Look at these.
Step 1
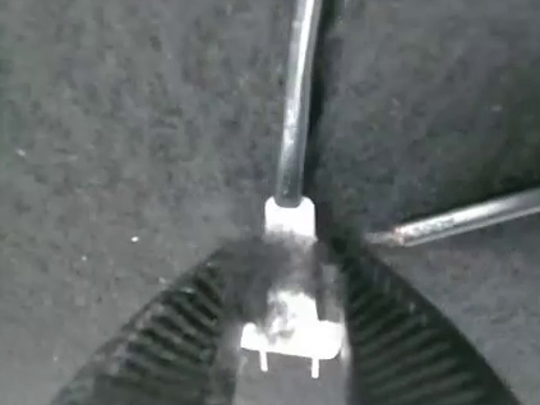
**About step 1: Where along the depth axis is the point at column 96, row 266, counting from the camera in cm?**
14.4 centimeters

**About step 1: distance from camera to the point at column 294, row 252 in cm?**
11.7 centimeters

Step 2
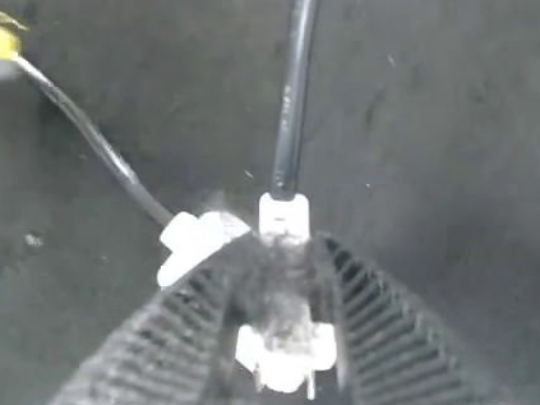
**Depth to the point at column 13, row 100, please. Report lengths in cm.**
19.9 centimeters

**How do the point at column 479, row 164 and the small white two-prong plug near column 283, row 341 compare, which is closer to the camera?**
the small white two-prong plug near column 283, row 341

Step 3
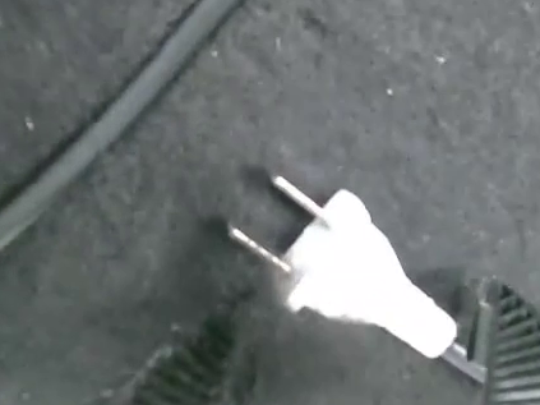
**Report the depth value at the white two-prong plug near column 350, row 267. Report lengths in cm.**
11.8 centimeters

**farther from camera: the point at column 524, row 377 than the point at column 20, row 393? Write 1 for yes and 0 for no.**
0

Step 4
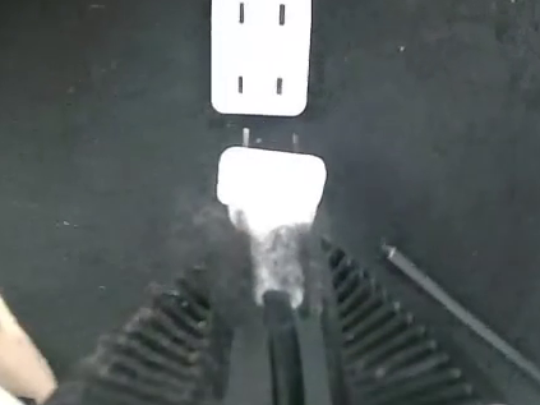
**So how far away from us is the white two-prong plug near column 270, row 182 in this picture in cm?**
13.8 centimeters

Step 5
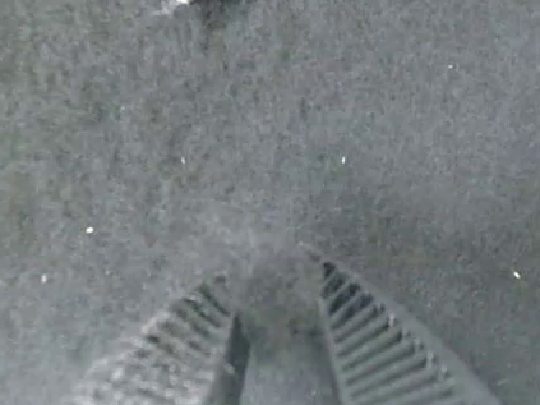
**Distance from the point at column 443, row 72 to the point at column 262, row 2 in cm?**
4.6 centimeters

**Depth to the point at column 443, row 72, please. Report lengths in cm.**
13.0 centimeters

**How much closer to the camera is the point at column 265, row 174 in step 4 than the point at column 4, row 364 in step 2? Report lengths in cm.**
5.8 centimeters

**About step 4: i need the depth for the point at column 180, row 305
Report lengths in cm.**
11.1 centimeters

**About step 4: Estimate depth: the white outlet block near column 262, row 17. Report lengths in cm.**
17.4 centimeters

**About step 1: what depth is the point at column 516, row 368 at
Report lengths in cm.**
14.0 centimeters

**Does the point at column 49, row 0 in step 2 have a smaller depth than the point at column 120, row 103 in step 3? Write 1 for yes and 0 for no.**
0

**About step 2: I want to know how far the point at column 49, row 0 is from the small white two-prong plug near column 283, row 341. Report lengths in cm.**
14.4 centimeters

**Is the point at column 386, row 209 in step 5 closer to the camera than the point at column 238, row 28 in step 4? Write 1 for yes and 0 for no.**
1

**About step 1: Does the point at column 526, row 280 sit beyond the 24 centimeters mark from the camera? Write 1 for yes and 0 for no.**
0

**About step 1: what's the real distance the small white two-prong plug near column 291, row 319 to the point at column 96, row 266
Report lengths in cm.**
5.1 centimeters

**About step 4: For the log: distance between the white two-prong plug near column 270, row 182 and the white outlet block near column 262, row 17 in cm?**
6.2 centimeters

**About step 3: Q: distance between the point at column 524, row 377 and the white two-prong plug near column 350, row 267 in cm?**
3.9 centimeters

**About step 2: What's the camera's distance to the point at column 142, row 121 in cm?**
19.3 centimeters

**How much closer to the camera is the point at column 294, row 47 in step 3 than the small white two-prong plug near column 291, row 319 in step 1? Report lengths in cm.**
2.5 centimeters

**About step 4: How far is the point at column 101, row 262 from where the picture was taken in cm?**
22.2 centimeters

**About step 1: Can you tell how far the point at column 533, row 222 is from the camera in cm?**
11.0 centimeters

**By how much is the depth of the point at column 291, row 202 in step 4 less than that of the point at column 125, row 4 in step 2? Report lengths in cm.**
5.7 centimeters

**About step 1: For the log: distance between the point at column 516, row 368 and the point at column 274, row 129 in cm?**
8.6 centimeters

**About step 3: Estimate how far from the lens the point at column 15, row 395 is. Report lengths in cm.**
13.0 centimeters

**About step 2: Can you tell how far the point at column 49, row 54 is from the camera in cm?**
19.8 centimeters

